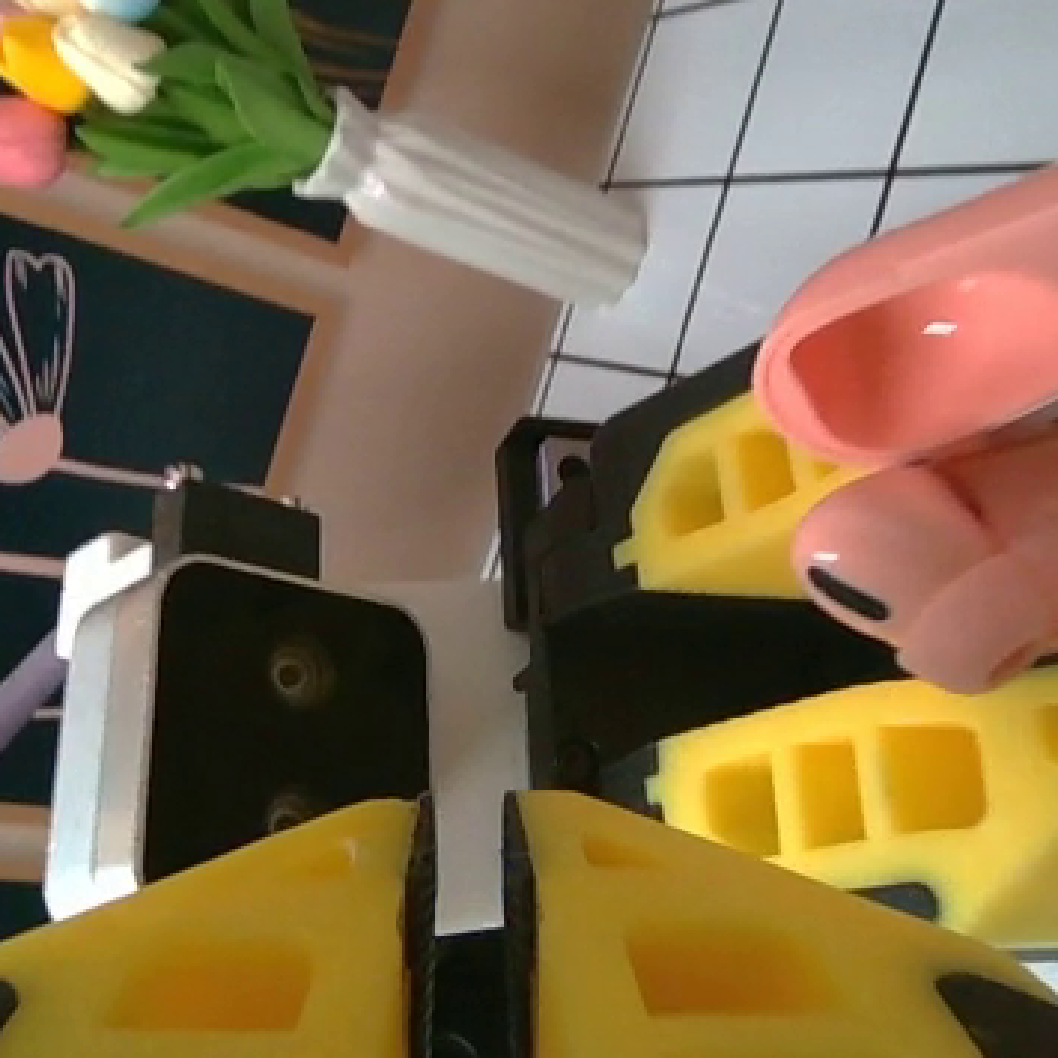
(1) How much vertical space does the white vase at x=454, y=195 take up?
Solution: 17.3 cm
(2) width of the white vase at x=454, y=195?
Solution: 5.9 cm
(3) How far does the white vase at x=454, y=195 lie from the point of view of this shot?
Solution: 55.9 cm
